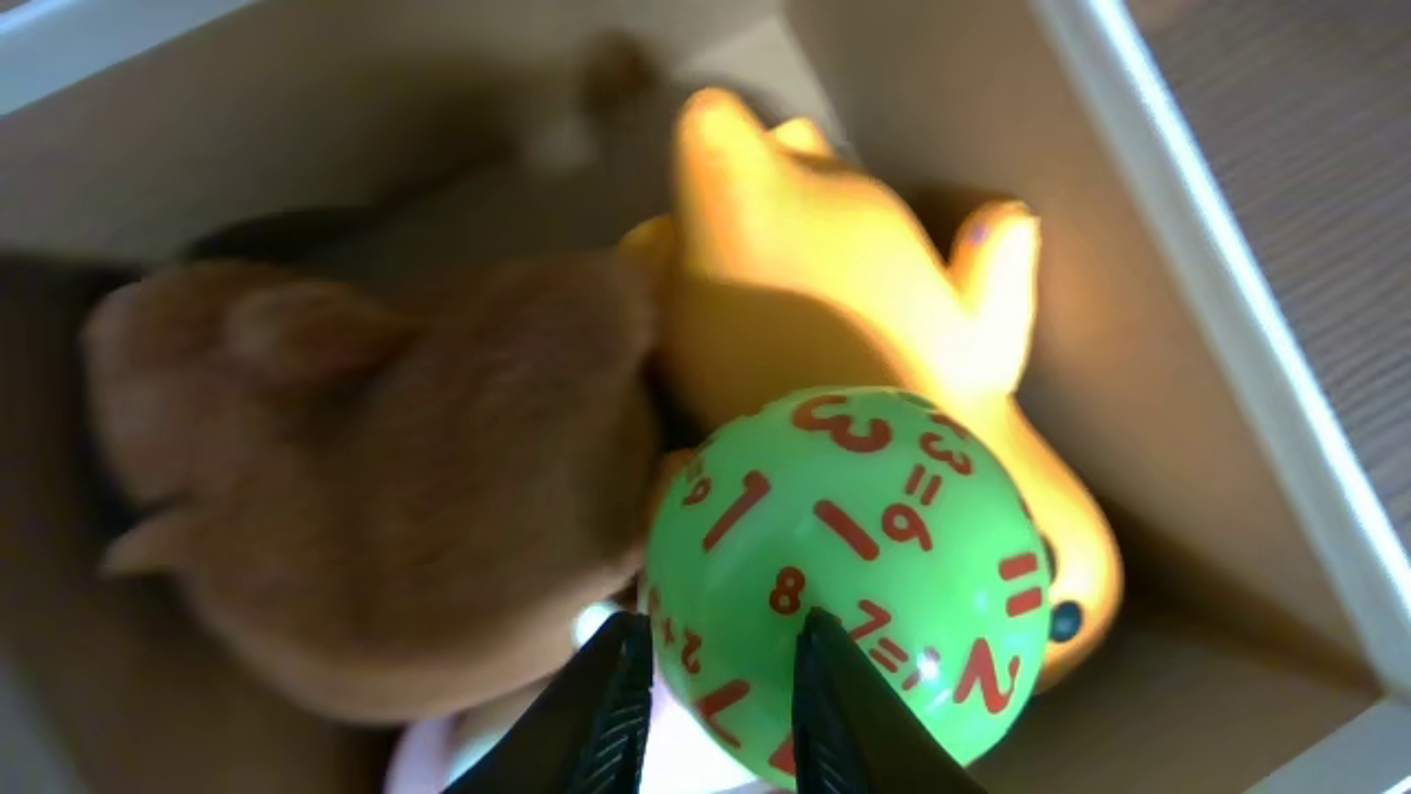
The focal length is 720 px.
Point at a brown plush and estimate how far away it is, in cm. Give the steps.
Pixel: (384, 453)
Edges: (128, 496), (646, 483)
Size in the image = √((646 - 128)² + (496 - 483)²) = 518 px
True size ≈ 8.8 cm
Distance from the camera = focal length · true size / size in the image = 720 · 8.8 / 518 = 12.2 cm
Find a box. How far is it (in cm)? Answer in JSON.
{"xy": [464, 113], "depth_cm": 16.4}
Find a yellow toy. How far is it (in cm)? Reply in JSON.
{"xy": [816, 298], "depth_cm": 13.6}
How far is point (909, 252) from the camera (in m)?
0.14
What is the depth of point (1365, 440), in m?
0.21
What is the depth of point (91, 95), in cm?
10.6
